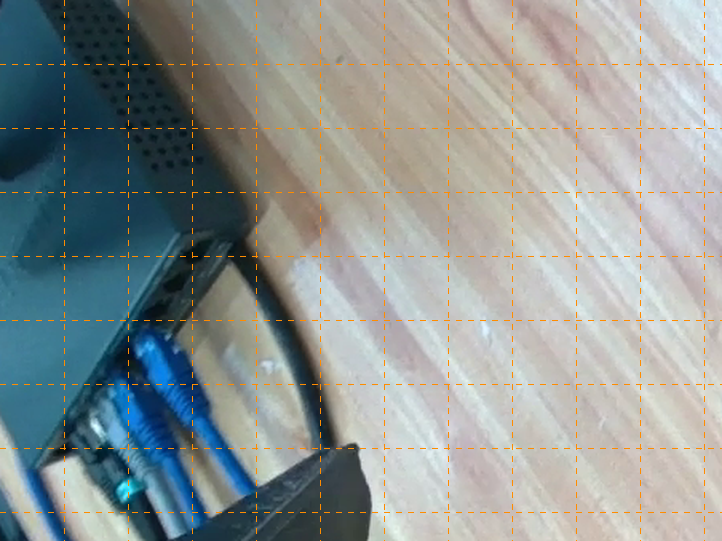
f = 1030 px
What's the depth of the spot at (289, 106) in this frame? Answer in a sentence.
That's 31.4 cm.

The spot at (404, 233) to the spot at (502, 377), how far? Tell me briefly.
Around 4.9 cm, point to point.

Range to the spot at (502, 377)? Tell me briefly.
Roughly 27.2 cm.

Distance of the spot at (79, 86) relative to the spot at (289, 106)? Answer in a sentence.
They're about 6.4 cm apart.

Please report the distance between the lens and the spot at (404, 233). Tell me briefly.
28.9 cm from the camera.

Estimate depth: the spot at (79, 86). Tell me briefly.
Roughly 33.3 cm.

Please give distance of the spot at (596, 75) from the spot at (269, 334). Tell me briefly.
roughly 15.1 cm

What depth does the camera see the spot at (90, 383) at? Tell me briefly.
Depth: 36.9 cm.

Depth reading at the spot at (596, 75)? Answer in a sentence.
That's 23.4 cm.

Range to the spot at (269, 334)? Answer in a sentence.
That's 34.2 cm.

